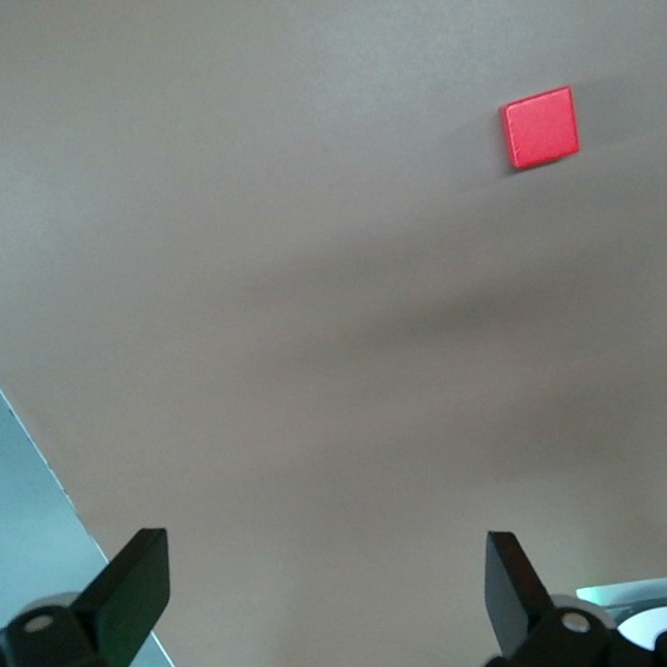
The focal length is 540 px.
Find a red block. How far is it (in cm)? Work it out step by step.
Position in the image: (539, 121)
Edge pixels: (505, 138), (575, 119)
Size in pixels = sqrt((575 - 505)^2 + (138 - 119)^2) = 73 px
Physical size: about 5.2 cm
Distance from the camera = focal length * physical size / size in pixels = 540 * 5.2 / 73 = 38.5 cm
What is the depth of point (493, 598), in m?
0.14
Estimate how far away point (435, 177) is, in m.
0.48
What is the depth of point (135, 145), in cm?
49.7
